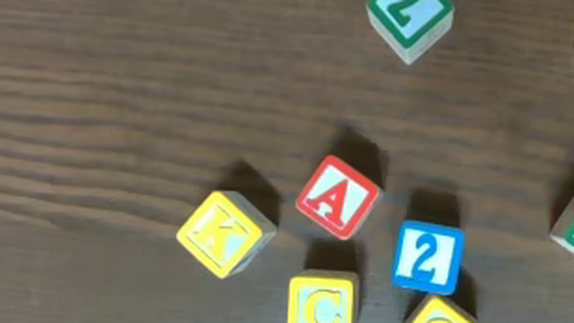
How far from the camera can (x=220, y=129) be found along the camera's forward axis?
1.065 feet

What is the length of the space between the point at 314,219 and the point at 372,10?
0.099m

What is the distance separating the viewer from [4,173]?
349 millimetres

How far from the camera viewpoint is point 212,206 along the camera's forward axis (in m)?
0.291

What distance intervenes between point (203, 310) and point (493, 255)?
152 millimetres

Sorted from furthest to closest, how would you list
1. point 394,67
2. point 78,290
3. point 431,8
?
point 78,290, point 394,67, point 431,8

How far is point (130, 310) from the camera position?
329mm

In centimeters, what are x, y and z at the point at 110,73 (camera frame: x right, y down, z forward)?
(-8.7, -4.4, 34.0)

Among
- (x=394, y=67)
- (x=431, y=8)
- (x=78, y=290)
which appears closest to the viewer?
(x=431, y=8)

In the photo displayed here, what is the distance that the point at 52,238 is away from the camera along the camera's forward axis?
34.0cm

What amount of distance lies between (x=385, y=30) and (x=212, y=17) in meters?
0.095

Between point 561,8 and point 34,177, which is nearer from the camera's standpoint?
point 561,8

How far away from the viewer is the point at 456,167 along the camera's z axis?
297 millimetres

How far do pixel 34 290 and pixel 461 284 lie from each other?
8.76 inches

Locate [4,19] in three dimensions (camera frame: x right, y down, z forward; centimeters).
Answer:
(-14.1, -7.1, 35.4)

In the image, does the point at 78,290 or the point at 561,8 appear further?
the point at 78,290

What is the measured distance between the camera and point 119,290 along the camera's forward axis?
1.085 feet

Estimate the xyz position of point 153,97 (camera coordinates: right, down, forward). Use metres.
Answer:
(-0.066, -0.032, 0.334)

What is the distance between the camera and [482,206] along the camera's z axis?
0.959 feet

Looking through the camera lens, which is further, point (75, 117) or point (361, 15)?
point (75, 117)

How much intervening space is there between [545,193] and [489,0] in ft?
0.331

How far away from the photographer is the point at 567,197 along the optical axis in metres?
0.283

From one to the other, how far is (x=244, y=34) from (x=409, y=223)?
13.1cm
